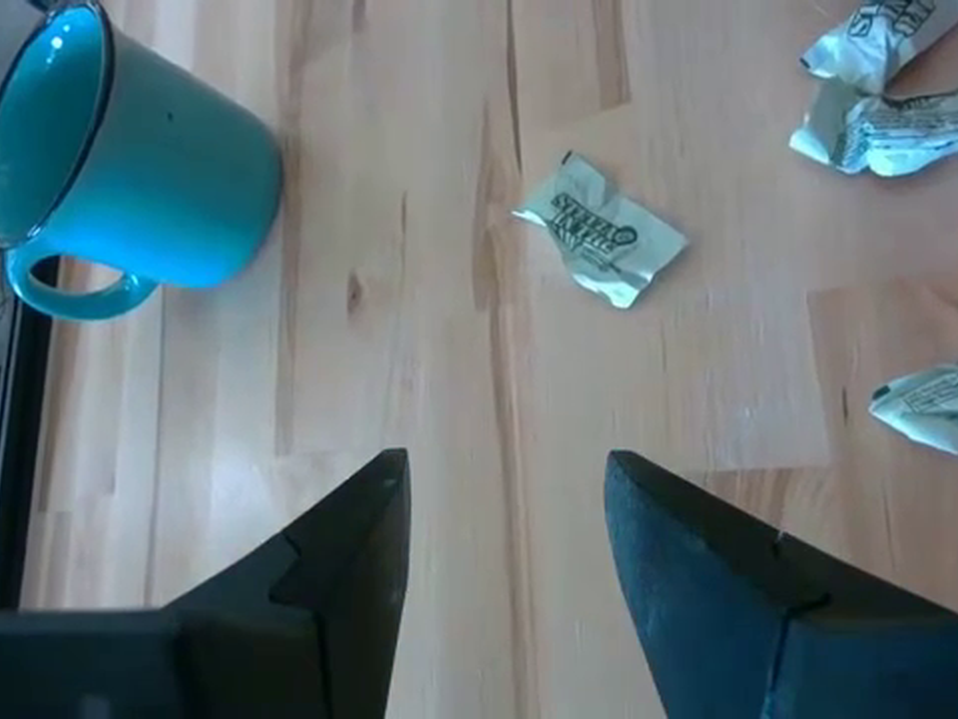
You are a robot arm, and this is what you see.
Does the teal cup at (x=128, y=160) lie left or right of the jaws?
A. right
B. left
B
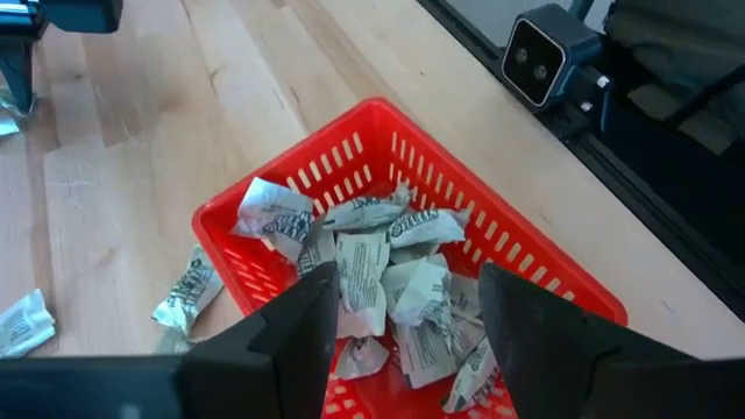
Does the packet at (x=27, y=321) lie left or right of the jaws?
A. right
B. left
B
